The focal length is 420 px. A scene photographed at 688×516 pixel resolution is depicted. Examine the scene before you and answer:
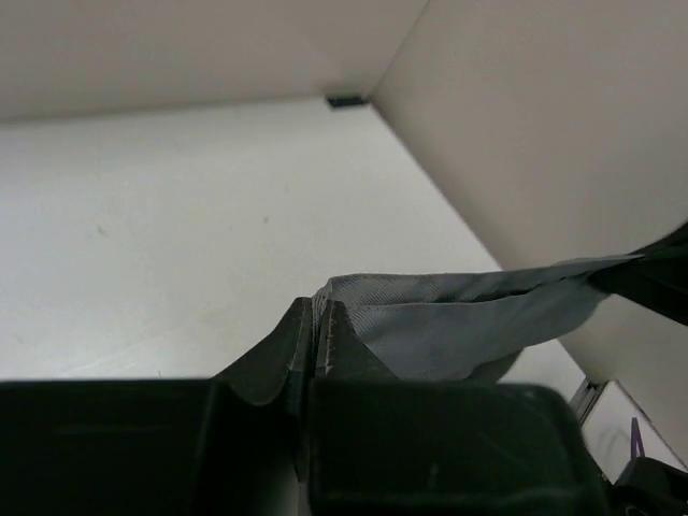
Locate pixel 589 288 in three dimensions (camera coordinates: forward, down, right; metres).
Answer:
(0.366, 0.023, 0.222)

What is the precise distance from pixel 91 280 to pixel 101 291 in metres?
0.02

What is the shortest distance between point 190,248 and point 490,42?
58.5cm

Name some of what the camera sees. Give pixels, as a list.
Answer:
- clothing [452, 317]

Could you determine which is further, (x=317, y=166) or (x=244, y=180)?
(x=317, y=166)

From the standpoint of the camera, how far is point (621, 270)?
360 millimetres

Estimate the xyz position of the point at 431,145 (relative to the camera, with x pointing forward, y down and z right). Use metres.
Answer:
(0.831, -0.230, 0.189)

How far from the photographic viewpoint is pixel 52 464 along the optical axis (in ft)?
0.10

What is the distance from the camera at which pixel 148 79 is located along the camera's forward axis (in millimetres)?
545

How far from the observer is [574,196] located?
67.5 cm

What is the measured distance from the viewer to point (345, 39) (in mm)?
702

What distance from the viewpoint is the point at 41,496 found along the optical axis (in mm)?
28

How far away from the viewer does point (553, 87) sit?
0.65 meters

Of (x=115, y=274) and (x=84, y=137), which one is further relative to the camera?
(x=84, y=137)

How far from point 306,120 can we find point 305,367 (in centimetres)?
68.5

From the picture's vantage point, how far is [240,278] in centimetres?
50.9

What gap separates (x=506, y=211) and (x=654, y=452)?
47.1 centimetres

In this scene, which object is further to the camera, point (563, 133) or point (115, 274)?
point (563, 133)
